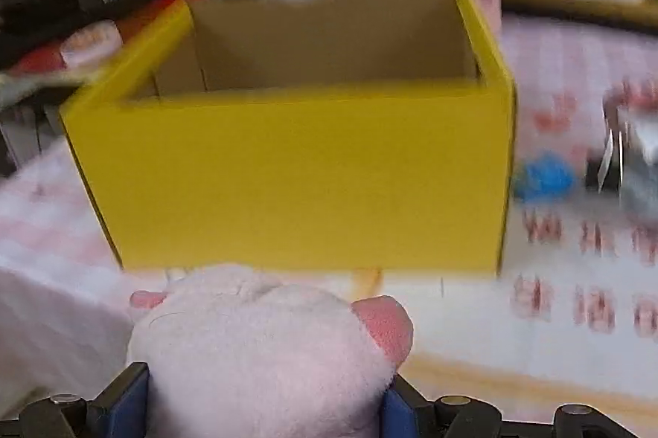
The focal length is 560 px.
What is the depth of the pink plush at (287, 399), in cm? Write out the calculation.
Physical size: about 5.1 cm
Edge pixels: (149, 390), (378, 406)
Size in the image = sqrt((378 - 149)^2 + (406 - 390)^2) = 230 px
Distance from the camera = focal length * physical size / size in the image = 560 * 5.1 / 230 = 12.4 cm
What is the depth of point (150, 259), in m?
0.351
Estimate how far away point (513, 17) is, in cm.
63.1
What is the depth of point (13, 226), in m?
0.434
